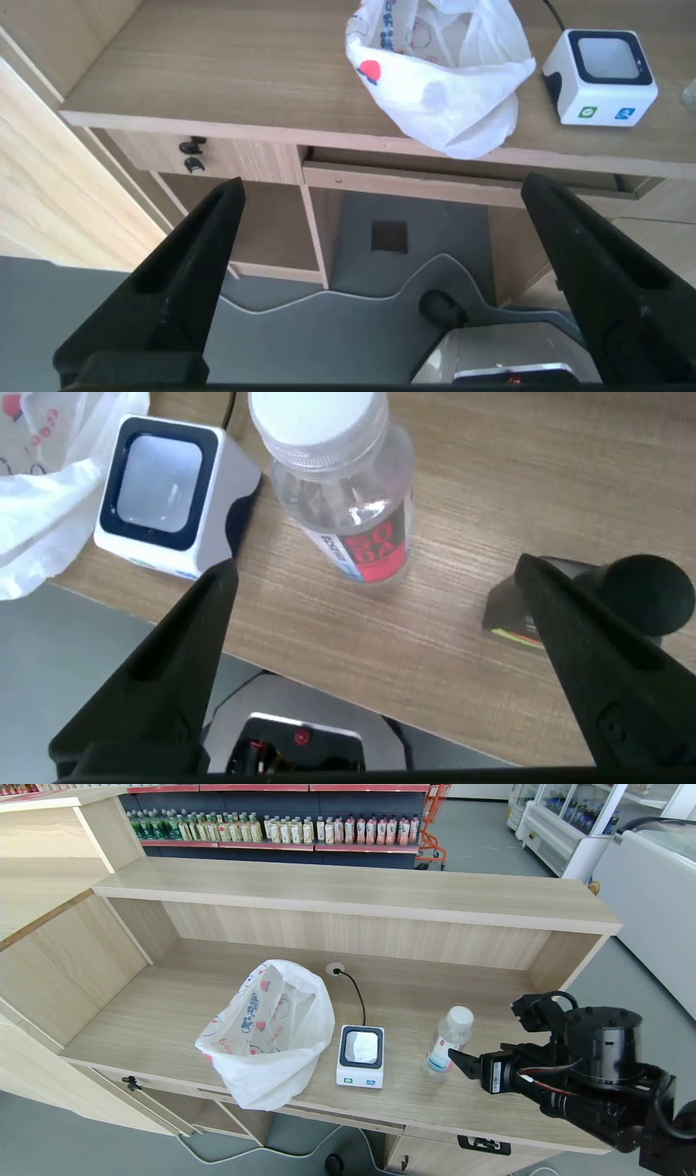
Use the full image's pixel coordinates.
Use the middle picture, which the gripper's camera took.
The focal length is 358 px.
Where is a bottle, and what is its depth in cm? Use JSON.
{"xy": [337, 490], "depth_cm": 11.4}
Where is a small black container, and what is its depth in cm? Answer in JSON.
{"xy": [508, 609], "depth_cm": 20.7}
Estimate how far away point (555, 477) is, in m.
0.27
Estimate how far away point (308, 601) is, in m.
0.29
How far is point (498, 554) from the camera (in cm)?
27.0
